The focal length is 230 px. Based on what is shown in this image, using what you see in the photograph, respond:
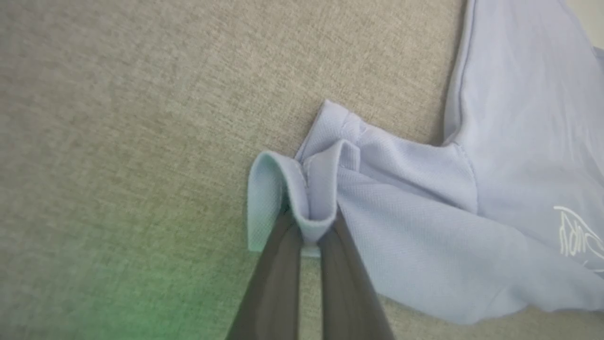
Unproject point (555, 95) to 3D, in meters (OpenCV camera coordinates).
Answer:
(0.198, -0.051, 0.170)

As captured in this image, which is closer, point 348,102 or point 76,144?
point 76,144

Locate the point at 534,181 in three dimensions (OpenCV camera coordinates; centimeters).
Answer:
(16.2, 1.4, 15.4)

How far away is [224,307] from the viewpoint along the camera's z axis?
0.089 m

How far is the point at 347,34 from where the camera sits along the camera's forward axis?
0.109m

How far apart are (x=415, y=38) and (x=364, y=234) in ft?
0.354

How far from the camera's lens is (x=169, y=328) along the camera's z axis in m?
0.083

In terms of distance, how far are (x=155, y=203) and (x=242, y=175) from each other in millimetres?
32

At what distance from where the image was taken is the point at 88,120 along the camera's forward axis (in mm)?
75

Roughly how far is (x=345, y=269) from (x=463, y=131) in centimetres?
11.2

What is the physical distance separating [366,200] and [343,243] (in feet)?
0.133

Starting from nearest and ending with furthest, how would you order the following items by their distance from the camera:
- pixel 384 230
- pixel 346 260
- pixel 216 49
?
pixel 346 260
pixel 216 49
pixel 384 230

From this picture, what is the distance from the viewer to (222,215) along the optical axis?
89 millimetres

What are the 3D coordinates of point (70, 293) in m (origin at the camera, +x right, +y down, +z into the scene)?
(-0.079, 0.045, 0.073)

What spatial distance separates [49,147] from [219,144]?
54 mm

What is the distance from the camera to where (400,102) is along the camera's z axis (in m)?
0.119

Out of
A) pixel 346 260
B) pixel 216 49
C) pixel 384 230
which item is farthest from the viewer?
pixel 384 230

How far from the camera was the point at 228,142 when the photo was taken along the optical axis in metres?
0.090

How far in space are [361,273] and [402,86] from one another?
0.097 meters

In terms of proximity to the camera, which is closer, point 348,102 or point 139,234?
point 139,234

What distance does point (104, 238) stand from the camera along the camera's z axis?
0.076m

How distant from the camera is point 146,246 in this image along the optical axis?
8.0cm
